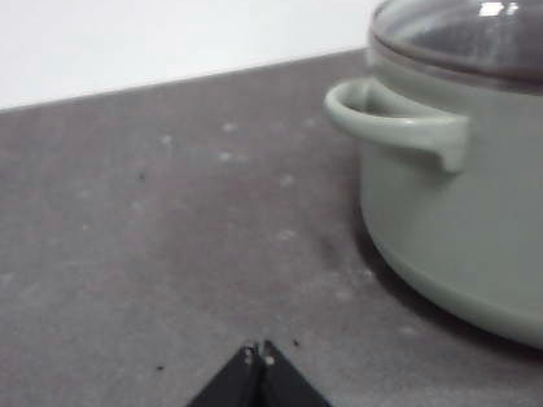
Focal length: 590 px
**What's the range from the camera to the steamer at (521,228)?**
Approximately 240 mm.

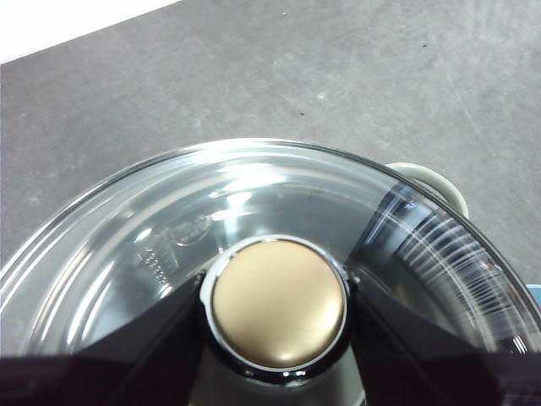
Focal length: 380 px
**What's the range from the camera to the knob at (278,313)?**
Approximately 99 mm.

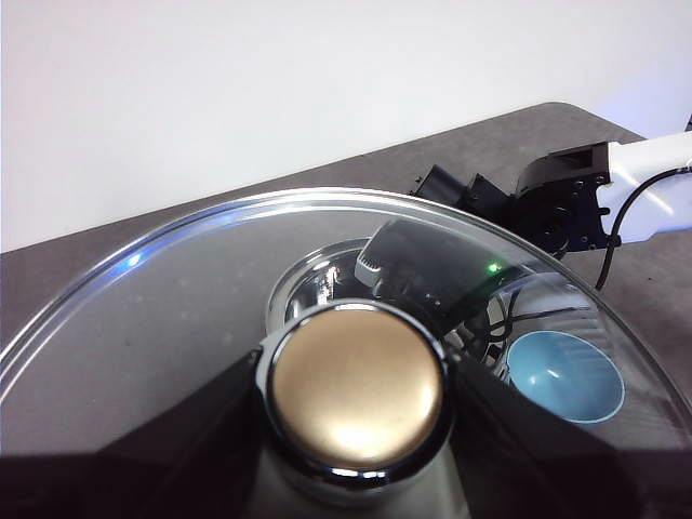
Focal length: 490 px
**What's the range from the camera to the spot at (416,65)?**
Approximately 944 mm.

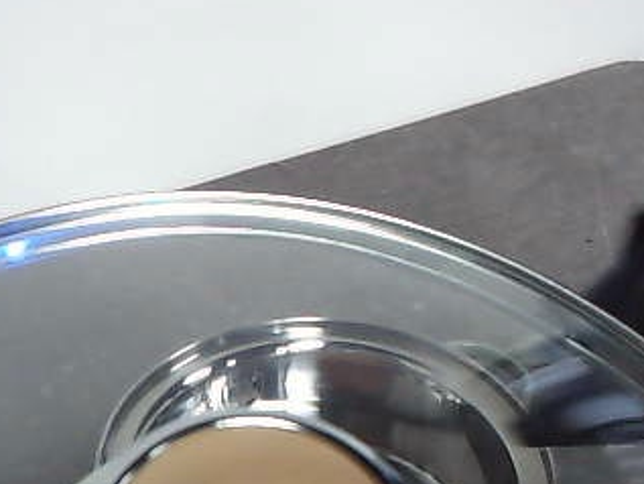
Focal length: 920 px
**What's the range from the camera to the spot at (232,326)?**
Approximately 196 mm.

